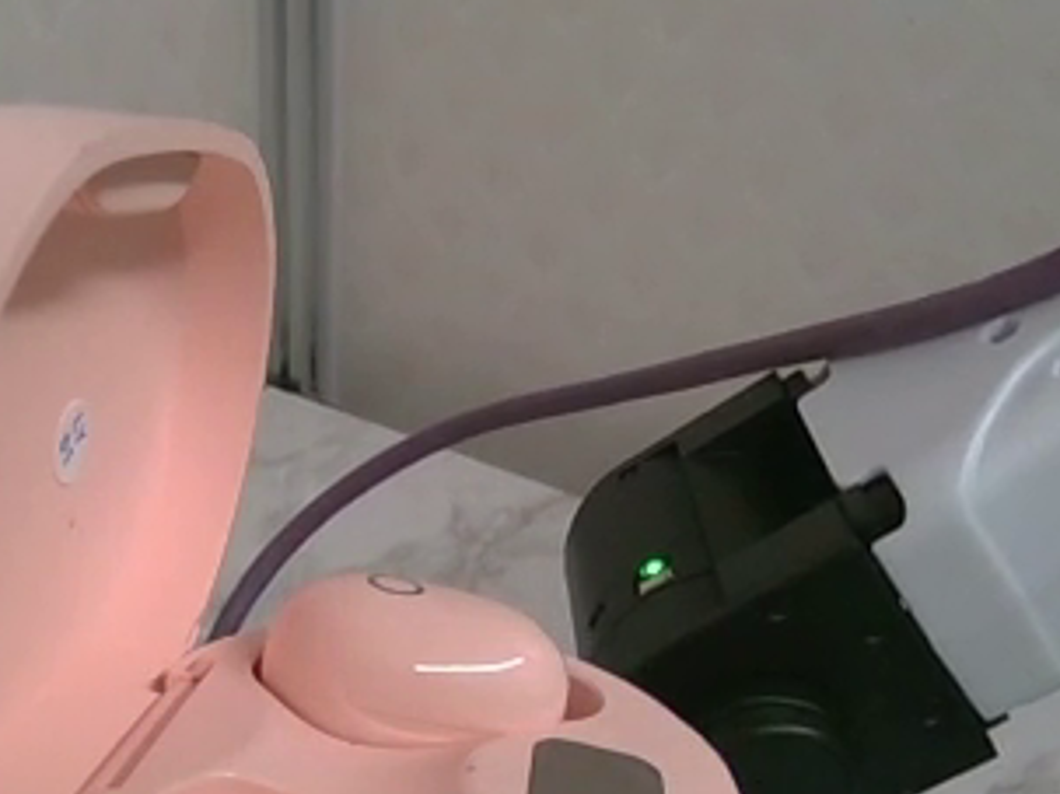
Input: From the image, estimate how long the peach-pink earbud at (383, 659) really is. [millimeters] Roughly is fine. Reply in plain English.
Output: It's 21mm long.
